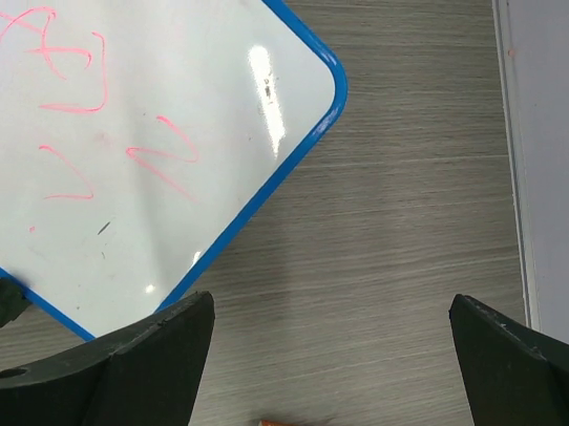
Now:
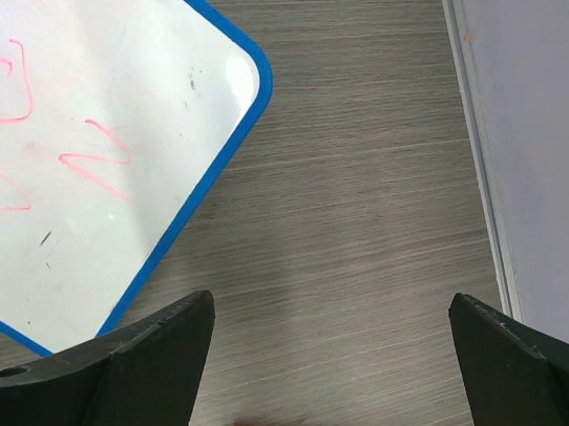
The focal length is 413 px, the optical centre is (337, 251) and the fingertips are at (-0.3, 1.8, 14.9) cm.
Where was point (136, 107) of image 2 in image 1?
[209, 107]
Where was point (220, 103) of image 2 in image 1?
[293, 111]
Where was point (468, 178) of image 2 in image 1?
[504, 195]
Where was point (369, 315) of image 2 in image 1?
[398, 322]
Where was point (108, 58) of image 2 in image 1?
[187, 57]
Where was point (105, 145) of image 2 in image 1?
[174, 142]
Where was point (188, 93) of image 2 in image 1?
[262, 99]
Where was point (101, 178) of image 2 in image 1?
[165, 174]
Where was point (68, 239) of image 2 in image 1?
[126, 231]
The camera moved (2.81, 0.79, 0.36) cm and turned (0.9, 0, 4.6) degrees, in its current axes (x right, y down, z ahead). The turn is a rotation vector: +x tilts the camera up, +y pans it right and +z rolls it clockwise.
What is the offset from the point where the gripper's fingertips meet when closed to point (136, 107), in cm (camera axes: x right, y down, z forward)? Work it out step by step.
Same point in image 1: (209, 107)
Lens distortion: small
Without the rotation = (209, 107) rotated by (-0.9, 0, -4.6) degrees = (199, 125)
Shift in x = 199 - 136 = 63 px
Pixels from centre = 199 - 337 = -138 px
Depth = (focal length · move right - pixels from centre · move ahead) / shift = (413 · 2.81 - (-138) · 0.36) / 63 = (1160.53 - (-49.68)) / 63 = 1210.21 / 63 = 19.2 cm
Right of the camera ≈ -9.5 cm
Down from the camera ≈ -6.8 cm
From the fingertips = (right, down, depth) - fingertips = (-9.5, -6.8, 19.2) - (-0.3, 1.8, 14.9) = (-9.2, -8.6, 4.3) cm
Between the fingers? no
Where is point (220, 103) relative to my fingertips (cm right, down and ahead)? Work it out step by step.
Same point in image 1: (293, 111)
Lens distortion: small
Without the rotation = (293, 111) rotated by (-0.9, 0, -4.6) degrees = (282, 122)
Shift in x = 282 - 220 = 62 px
Pixels from centre = 282 - 337 = -55 px
Depth = (focal length · move right - pixels from centre · move ahead) / shift = (413 · 2.81 - (-55) · 0.36) / 62 = (1160.53 - (-19.8)) / 62 = 1180.33 / 62 = 19.0 cm
Right of the camera = (x - centre x) · depth / focal length = (220 - 337) · 19.0 / 413 = -5.4 cm
Down from the camera = (y - centre y) · depth / focal length = (103 - 251) · 19.0 / 413 = -6.8 cm
From the fingertips = (right, down, depth) - fingertips = (-5.4, -6.8, 19.0) - (-0.3, 1.8, 14.9) = (-5.1, -8.6, 4.1) cm
Between the fingers? no
